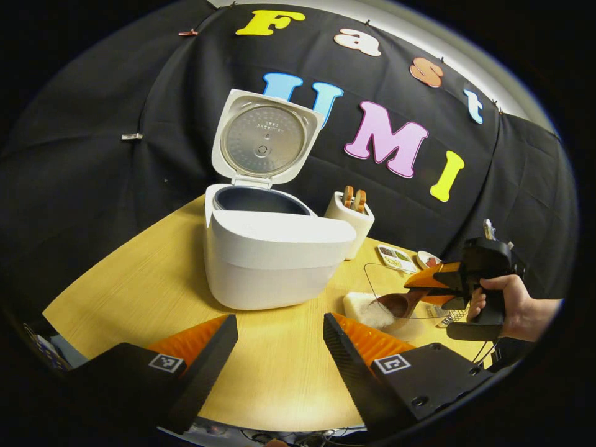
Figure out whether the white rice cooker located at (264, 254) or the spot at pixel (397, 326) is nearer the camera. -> the white rice cooker located at (264, 254)
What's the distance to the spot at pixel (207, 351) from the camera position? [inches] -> about 3.2 in
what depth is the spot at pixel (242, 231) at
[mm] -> about 220 mm
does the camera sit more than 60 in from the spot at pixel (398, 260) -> no
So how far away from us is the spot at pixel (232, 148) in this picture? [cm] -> about 40.6 cm
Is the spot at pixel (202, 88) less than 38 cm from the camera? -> no
